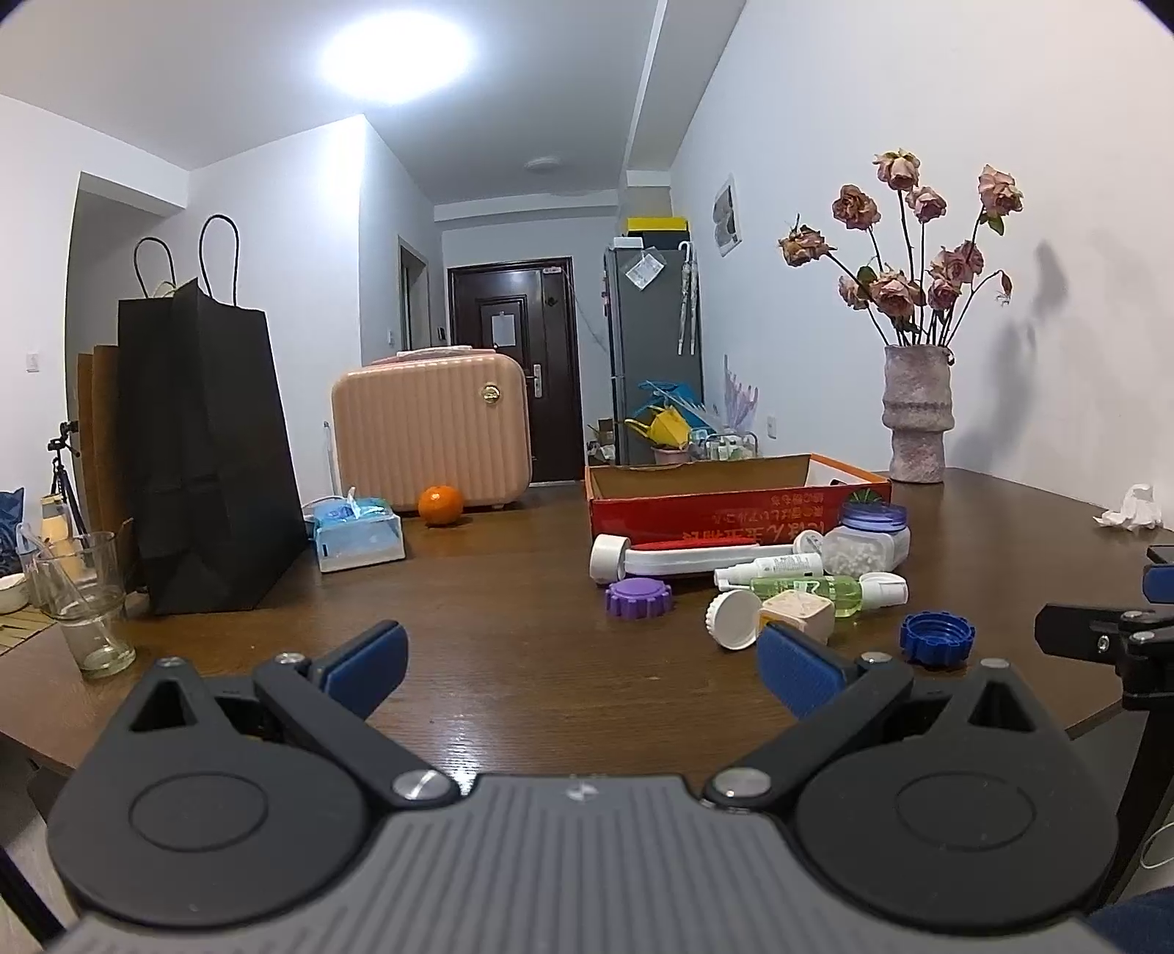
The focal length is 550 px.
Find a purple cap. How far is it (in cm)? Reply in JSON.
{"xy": [637, 597], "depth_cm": 42.2}
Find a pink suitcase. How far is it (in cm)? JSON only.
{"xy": [434, 415], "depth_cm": 79.4}
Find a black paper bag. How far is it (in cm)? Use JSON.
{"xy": [210, 488], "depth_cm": 43.1}
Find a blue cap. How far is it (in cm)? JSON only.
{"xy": [931, 637], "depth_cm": 30.0}
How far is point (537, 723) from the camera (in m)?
0.288
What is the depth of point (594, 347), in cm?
496.8
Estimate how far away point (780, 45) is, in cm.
137.5
